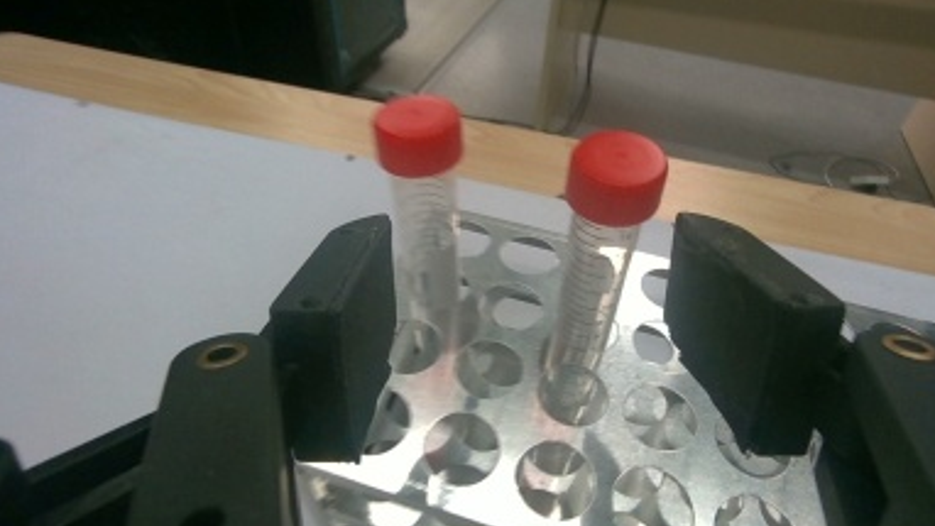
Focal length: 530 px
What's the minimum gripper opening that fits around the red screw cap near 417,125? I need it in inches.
The red screw cap near 417,125: about 0.7 in.

